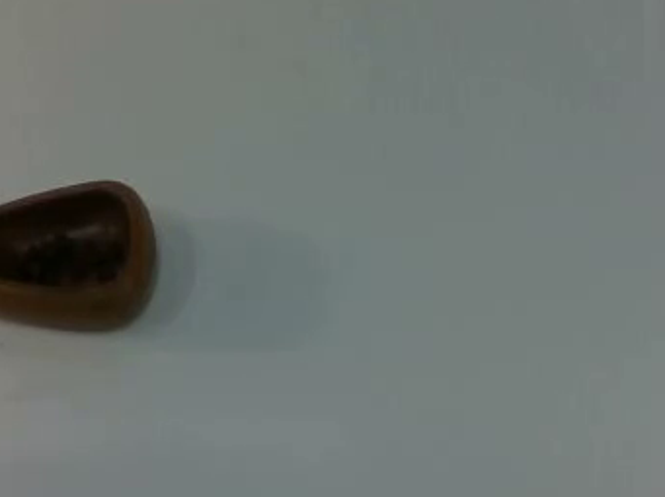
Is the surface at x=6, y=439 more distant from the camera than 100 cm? No.
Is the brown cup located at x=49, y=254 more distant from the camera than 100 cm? No.
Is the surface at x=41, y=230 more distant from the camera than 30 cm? Yes.
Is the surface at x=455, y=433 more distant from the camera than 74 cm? No.
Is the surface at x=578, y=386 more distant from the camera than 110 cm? No.
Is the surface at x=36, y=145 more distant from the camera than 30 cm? Yes.
